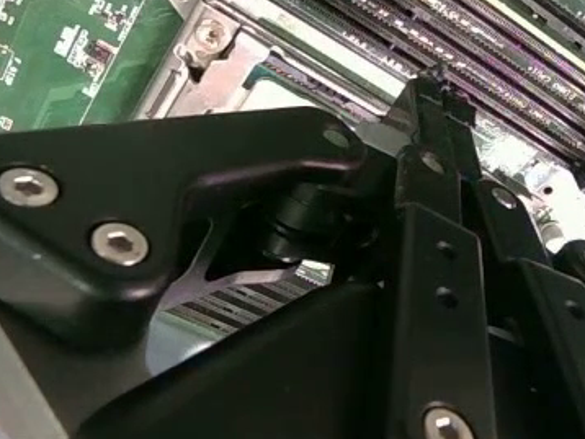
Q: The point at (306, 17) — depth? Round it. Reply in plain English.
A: The point at (306, 17) appears at a camera distance of 7 inches.
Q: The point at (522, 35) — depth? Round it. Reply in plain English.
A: The point at (522, 35) appears at a camera distance of 6 inches.
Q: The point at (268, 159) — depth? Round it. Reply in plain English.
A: The point at (268, 159) appears at a camera distance of 4 inches.
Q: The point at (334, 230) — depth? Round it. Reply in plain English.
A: The point at (334, 230) appears at a camera distance of 4 inches.
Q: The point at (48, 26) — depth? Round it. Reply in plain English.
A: The point at (48, 26) appears at a camera distance of 7 inches.
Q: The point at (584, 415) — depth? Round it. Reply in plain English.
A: The point at (584, 415) appears at a camera distance of 3 inches.
